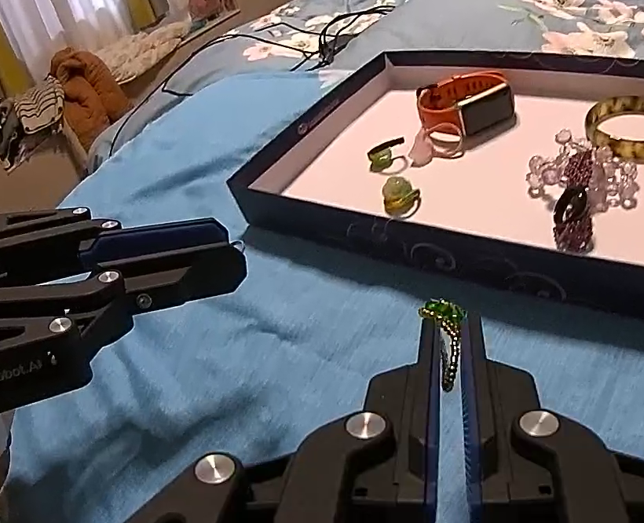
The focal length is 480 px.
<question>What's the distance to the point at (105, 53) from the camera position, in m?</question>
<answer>2.051 m</answer>
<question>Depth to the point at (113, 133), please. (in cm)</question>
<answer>101.1 cm</answer>
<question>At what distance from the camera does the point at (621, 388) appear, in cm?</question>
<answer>14.6 cm</answer>
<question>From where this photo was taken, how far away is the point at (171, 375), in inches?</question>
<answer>9.3 in</answer>
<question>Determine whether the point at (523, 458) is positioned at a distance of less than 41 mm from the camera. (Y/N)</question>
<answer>N</answer>
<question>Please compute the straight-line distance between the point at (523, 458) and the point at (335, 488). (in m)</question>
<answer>0.033 m</answer>
